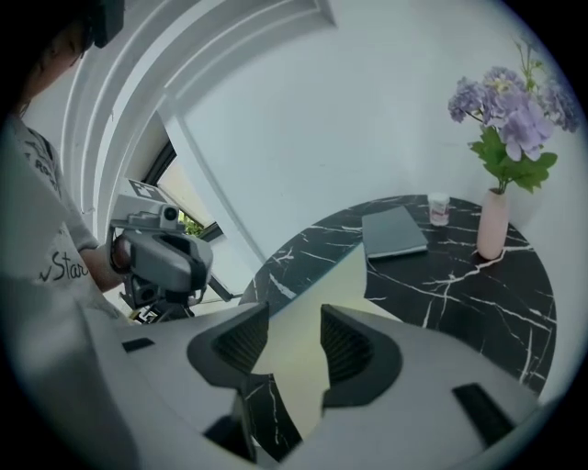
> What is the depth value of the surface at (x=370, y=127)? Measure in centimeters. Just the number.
47.8
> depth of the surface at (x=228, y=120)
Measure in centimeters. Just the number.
51.6
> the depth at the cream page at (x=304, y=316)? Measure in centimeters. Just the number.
26.7
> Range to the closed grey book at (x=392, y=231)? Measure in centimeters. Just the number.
32.3
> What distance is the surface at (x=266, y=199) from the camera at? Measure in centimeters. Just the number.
69.2
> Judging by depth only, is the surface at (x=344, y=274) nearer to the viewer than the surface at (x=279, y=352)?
No.
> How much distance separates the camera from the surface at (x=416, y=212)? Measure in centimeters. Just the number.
35.6
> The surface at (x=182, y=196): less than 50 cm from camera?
No.
